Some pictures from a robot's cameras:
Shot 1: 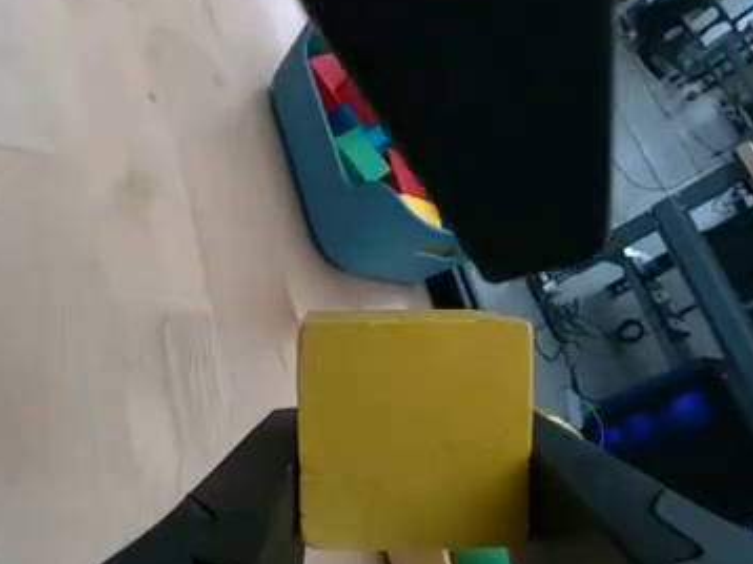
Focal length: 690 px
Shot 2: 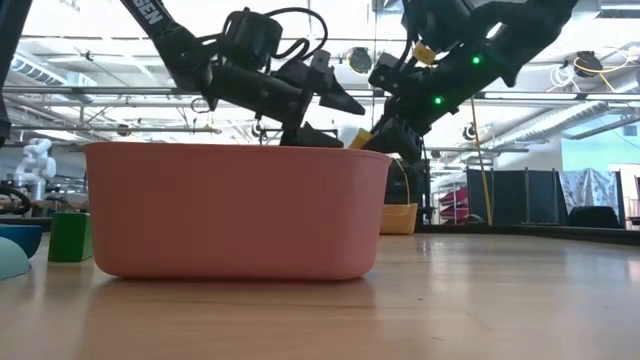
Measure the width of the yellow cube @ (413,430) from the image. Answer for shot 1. roughly 1.2 inches
